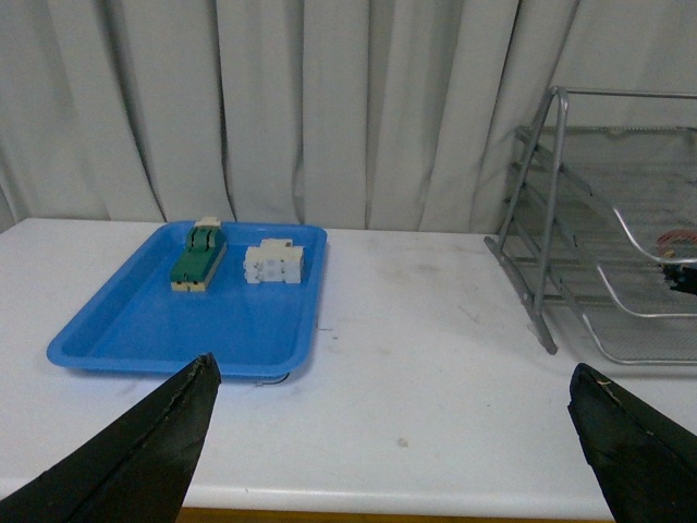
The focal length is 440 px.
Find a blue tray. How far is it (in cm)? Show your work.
Location: (138, 326)
Opposite edges: (97, 292), (317, 304)
Size in the image = sqrt((317 - 97)**2 + (304 - 292)**2) = 220 px
Actual size ~ 25.7 cm
Distance = focal length * actual size / size in the image = 440 * 25.7 / 220 = 51.4 cm
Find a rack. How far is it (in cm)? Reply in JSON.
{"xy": [601, 215], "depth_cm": 40.2}
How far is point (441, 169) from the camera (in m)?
0.662
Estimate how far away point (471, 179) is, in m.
0.670
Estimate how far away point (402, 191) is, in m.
0.690
